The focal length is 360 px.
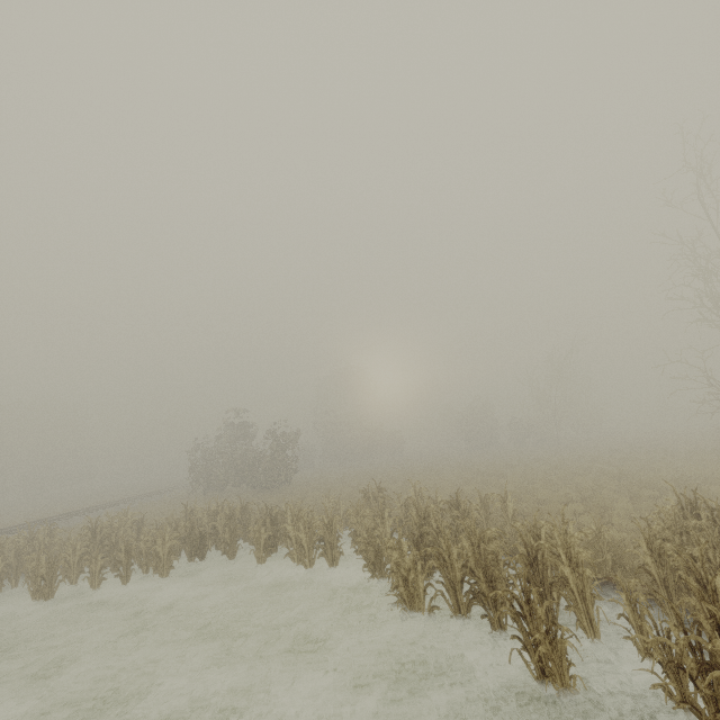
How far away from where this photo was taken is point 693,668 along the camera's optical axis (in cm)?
418

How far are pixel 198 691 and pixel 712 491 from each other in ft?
53.0

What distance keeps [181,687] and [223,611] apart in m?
2.85

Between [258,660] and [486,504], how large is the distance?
7153 mm

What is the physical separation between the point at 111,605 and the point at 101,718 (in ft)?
17.5

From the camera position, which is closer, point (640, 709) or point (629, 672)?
point (640, 709)

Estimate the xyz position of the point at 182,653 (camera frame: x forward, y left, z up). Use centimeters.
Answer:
(784, 386, -639)

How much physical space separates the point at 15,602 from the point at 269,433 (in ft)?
58.0

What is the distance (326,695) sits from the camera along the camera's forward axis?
6.14m

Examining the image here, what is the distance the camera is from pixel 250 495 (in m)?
26.7

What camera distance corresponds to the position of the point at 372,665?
674 cm

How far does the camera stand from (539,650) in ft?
17.0

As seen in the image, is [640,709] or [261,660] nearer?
[640,709]

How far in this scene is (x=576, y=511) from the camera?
38.9 ft

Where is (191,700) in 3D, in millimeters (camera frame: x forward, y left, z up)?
(6379, 2980, -6030)

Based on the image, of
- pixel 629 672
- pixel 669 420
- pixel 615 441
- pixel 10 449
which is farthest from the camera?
pixel 669 420

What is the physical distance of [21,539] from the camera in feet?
44.4

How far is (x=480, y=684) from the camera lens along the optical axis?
18.8ft

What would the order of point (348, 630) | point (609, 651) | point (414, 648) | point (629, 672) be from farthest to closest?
point (348, 630) > point (414, 648) > point (609, 651) > point (629, 672)

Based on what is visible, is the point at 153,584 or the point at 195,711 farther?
the point at 153,584

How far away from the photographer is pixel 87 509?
28.6m
